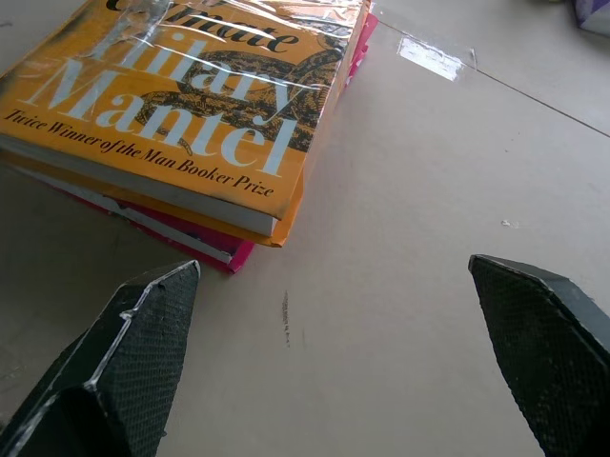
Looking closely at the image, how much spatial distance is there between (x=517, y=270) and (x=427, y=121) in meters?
0.20

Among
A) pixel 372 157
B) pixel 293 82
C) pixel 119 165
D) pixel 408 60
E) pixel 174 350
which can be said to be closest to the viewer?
pixel 174 350

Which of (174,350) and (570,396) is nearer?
(570,396)

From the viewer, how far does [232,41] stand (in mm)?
189

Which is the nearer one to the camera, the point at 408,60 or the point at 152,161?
the point at 152,161

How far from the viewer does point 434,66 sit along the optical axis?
0.29m

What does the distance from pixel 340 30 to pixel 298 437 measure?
0.21m

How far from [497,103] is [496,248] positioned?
127mm

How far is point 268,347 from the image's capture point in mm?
176

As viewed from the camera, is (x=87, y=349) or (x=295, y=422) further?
(x=295, y=422)

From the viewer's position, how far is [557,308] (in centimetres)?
6.7

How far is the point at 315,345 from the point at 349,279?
0.04 metres

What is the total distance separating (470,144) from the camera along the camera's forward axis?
0.26 metres

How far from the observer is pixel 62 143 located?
14.9cm

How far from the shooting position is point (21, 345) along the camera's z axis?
0.16 meters

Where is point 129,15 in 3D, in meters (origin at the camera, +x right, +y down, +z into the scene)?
(-0.089, -0.112, 0.194)

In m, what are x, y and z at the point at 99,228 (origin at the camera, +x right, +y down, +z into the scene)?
(-0.101, 0.000, 0.189)

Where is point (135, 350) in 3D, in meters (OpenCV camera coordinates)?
(-0.029, 0.022, 0.066)

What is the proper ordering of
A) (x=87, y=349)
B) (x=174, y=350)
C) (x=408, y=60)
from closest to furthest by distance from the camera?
(x=87, y=349) → (x=174, y=350) → (x=408, y=60)

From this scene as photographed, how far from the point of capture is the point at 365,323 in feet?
0.61

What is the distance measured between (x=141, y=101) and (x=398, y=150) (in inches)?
6.15

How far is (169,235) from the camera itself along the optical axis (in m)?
0.19

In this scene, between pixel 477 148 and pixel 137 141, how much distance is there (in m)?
0.21
